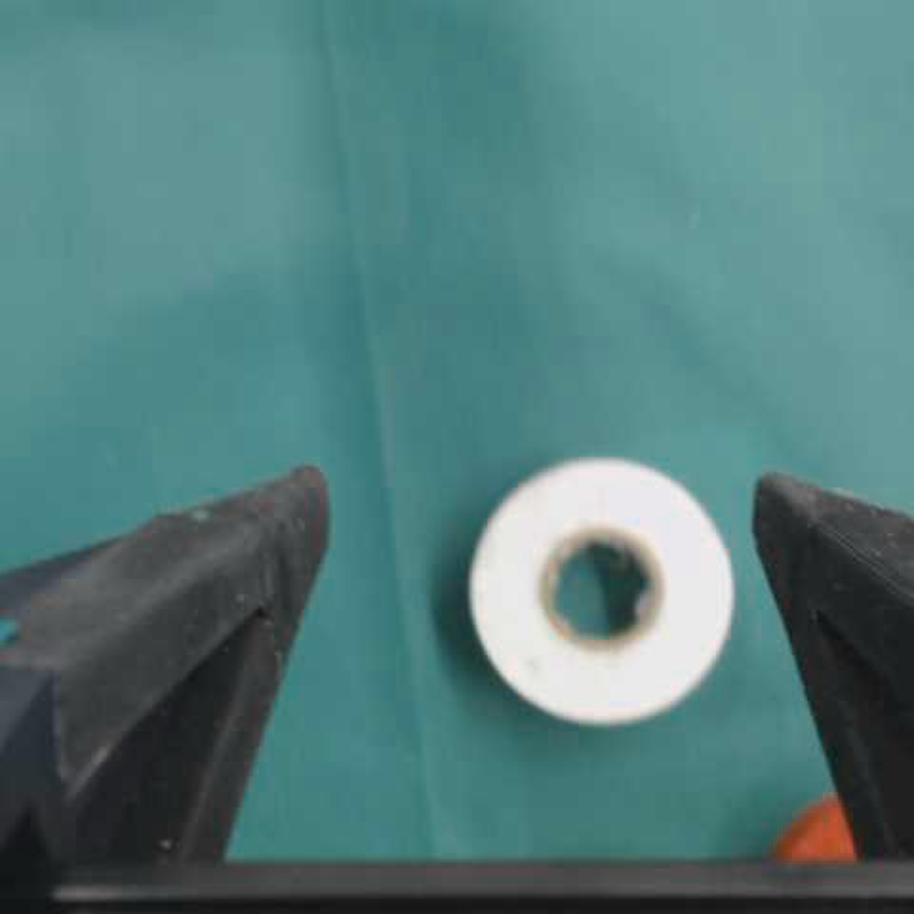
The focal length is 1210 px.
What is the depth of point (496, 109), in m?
0.402
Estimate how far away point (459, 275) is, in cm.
39.2
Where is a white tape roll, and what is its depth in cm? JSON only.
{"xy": [627, 676], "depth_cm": 35.2}
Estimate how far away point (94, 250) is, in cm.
38.8
